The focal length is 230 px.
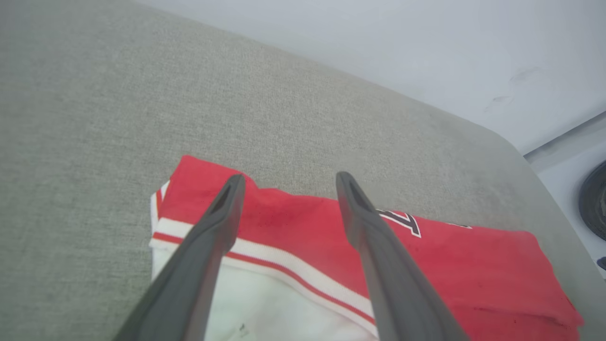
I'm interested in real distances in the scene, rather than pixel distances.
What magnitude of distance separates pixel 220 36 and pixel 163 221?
262 mm

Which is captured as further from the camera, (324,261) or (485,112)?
(485,112)

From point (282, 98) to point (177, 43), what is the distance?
0.445 ft

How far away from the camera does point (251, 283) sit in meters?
0.15

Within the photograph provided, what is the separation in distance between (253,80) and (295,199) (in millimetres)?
162

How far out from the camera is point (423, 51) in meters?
0.56

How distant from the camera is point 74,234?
0.423 feet

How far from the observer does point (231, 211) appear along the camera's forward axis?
8.2cm

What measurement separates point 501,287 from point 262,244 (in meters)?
0.25

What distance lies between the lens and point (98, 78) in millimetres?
193

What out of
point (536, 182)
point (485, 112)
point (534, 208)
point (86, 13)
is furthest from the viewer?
point (485, 112)

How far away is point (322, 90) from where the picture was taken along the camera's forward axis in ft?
1.06

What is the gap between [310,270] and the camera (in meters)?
0.17

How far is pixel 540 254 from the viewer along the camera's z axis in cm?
28.9

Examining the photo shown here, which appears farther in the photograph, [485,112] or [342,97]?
[485,112]

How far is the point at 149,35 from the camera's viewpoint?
256 millimetres

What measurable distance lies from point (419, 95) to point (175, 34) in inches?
24.87

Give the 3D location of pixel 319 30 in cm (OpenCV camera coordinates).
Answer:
(3.8, -28.5, 50.5)

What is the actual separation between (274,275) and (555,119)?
1156 millimetres

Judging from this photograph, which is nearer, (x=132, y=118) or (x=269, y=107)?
(x=132, y=118)

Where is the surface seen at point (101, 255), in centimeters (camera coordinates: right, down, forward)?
(-11.5, 5.4, 12.9)

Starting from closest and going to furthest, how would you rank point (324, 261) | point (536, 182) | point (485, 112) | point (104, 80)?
1. point (324, 261)
2. point (104, 80)
3. point (536, 182)
4. point (485, 112)

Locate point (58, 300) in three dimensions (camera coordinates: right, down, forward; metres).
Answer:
(-0.126, 0.072, 0.112)
